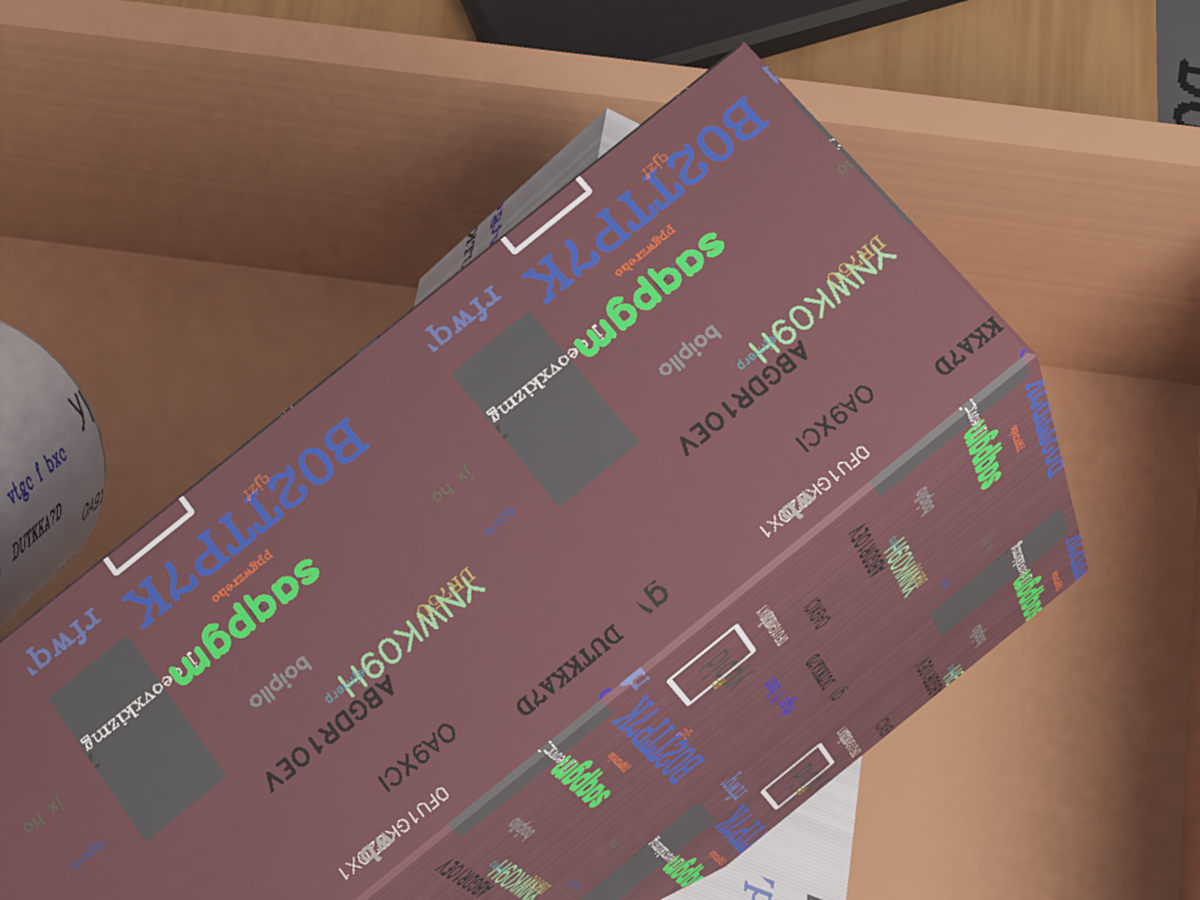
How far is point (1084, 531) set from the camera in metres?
0.547

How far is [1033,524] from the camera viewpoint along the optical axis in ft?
1.308

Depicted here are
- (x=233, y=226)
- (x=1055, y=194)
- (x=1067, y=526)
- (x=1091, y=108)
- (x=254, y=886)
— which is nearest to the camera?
(x=254, y=886)

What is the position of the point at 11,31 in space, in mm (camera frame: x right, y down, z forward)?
(-111, -79, 522)

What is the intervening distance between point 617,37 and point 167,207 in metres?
0.107

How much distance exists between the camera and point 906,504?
35.8cm

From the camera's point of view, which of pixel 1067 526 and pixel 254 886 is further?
pixel 1067 526

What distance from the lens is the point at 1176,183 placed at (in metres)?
0.509

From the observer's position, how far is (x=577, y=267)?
1.196 ft

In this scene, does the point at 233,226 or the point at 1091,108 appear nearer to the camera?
the point at 233,226

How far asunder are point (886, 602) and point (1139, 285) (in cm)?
17.6

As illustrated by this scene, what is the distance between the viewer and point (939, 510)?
1.207 ft

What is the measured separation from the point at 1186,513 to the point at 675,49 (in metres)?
0.150

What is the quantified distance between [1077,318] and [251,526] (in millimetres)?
237

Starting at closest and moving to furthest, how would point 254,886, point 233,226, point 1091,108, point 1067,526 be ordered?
1. point 254,886
2. point 1067,526
3. point 233,226
4. point 1091,108

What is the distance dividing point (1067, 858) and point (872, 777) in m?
0.039

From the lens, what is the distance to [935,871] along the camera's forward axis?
1.673 ft

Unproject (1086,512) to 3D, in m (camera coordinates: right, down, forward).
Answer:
(0.097, 0.012, 0.549)

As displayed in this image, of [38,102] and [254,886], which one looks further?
[38,102]

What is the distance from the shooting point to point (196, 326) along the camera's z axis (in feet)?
1.875

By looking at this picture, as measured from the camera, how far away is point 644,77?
51.4 cm

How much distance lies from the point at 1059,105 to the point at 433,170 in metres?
0.150

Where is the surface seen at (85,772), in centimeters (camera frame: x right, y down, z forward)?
(-6.7, 4.2, 35.7)
